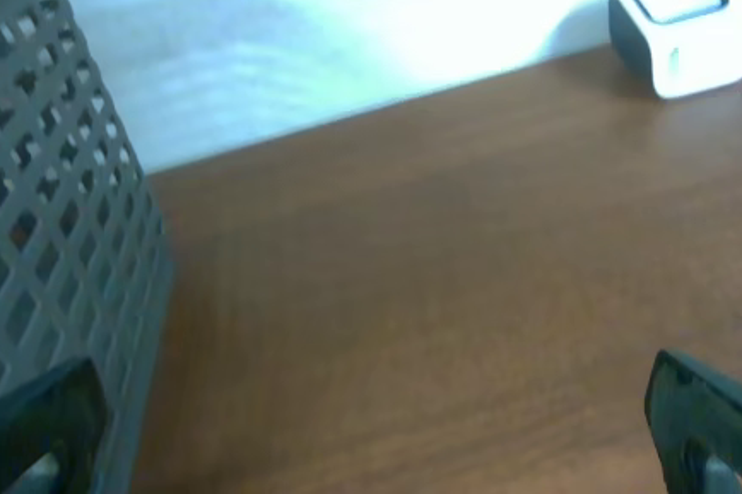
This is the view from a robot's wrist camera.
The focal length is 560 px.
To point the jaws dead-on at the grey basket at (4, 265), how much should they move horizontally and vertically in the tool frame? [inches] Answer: Left: 6.5 in and down: 2.6 in.
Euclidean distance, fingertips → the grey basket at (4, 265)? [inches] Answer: 8.6 in.
